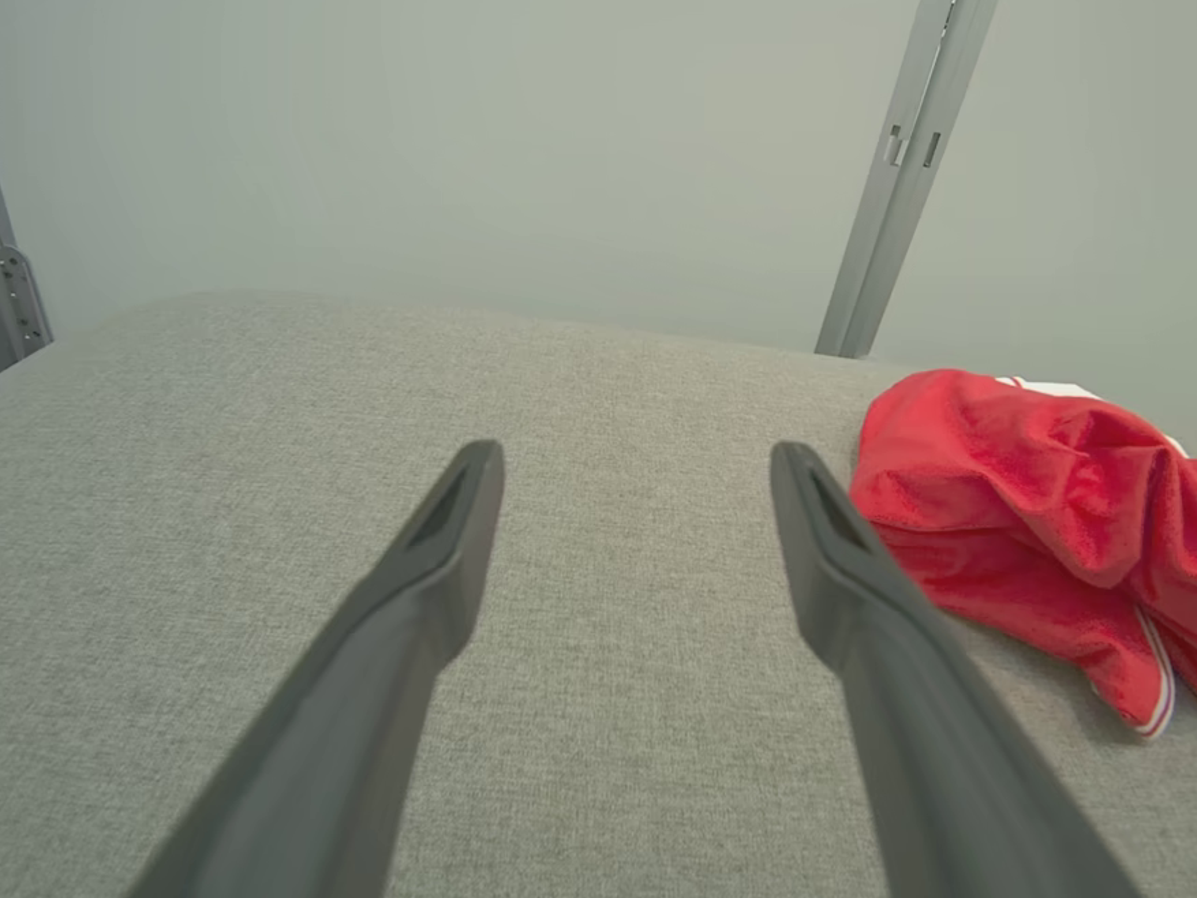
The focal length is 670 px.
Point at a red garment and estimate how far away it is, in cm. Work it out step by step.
Position in the image: (1147, 558)
Endpoints: (1077, 663), (1162, 435)
Size in pixels = √((1162 - 1077)² + (663 - 435)²) = 243 px
Actual size ≈ 8.3 cm
Distance = focal length · actual size / size in pixels = 670 · 8.3 / 243 = 22.9 cm
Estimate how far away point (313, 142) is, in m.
0.64
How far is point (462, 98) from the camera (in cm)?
62.2
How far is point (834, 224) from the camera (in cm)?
67.8
